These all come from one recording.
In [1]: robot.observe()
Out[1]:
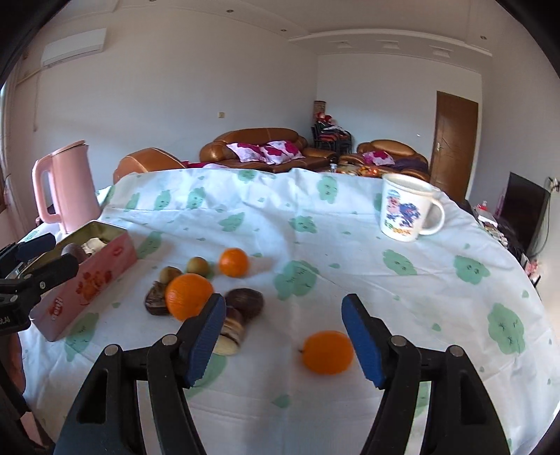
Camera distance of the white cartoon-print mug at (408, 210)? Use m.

0.293

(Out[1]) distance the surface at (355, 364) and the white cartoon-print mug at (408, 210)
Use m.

0.249

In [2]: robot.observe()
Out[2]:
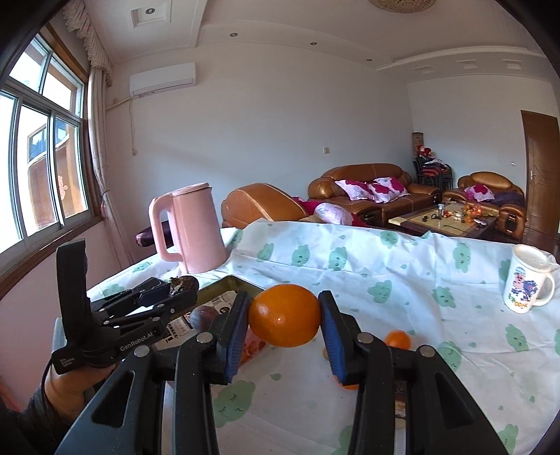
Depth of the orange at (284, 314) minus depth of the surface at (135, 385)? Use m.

0.058

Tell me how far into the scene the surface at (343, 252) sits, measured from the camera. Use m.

0.469

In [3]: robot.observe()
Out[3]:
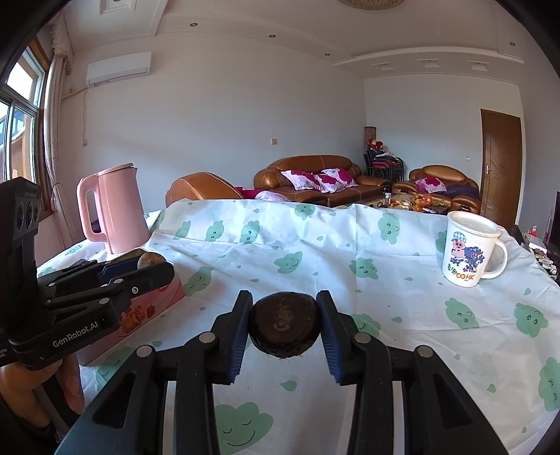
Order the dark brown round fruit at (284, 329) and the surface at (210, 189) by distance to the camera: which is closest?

dark brown round fruit at (284, 329)

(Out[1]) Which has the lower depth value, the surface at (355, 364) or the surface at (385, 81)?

surface at (355, 364)

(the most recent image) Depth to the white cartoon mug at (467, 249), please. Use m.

0.219

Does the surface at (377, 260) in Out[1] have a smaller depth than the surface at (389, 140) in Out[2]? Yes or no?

yes

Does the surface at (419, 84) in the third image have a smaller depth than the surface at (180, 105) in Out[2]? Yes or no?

no

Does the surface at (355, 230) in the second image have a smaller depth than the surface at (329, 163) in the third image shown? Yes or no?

yes

